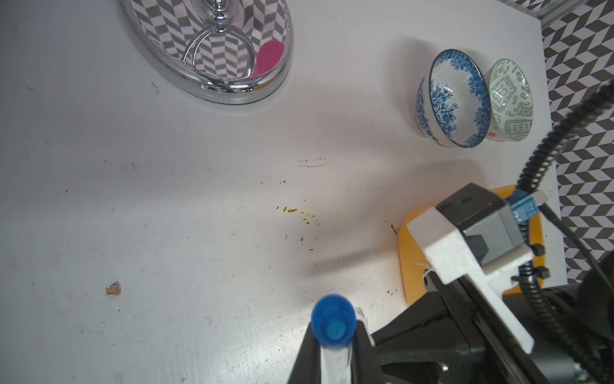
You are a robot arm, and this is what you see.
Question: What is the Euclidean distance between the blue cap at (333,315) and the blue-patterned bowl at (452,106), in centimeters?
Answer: 37.6 cm

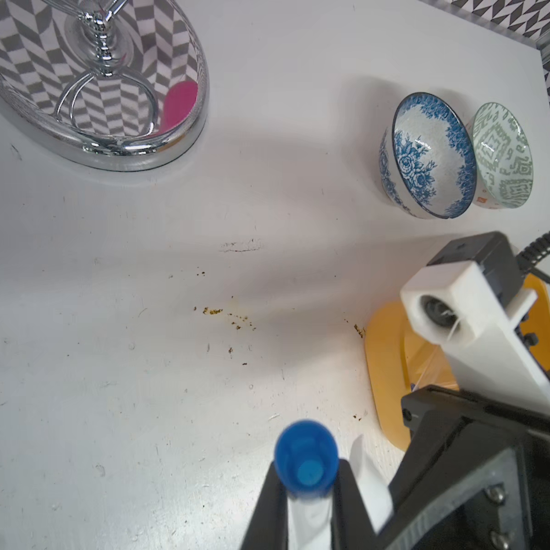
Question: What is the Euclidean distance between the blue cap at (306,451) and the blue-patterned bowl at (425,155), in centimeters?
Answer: 37.7 cm

